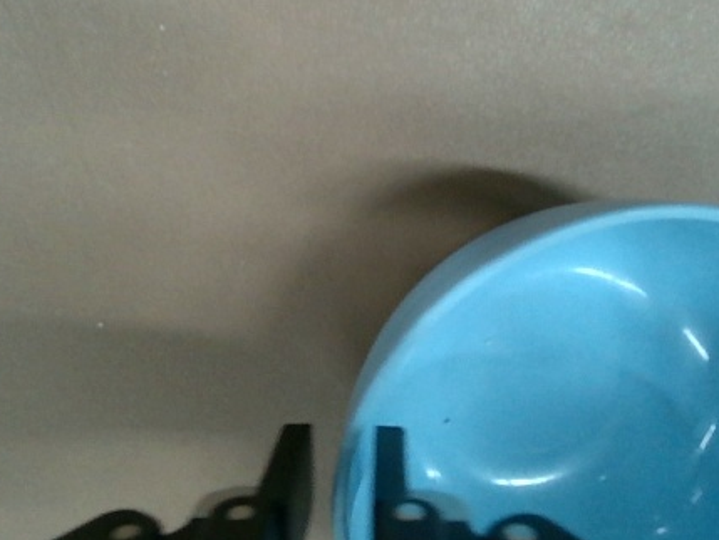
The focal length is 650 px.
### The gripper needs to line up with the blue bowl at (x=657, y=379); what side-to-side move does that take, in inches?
3.5 in right.

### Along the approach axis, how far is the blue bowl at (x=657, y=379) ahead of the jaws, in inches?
0.9 in.

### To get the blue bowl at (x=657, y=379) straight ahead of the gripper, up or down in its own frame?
Up.

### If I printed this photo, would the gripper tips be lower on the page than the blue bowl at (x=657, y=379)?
Yes.

